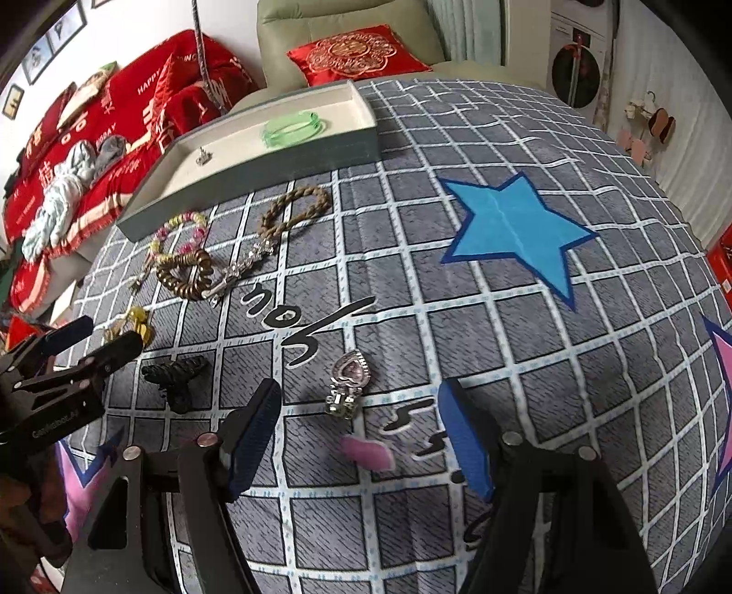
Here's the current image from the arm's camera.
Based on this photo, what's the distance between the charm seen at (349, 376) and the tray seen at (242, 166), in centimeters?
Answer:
19.5 centimeters.
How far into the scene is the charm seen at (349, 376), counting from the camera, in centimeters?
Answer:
13.2 centimeters.
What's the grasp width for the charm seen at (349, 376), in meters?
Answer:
0.016 meters.
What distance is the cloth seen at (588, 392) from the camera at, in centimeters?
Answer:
10.6 centimeters.
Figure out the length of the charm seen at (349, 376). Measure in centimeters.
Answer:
3.3 centimeters.
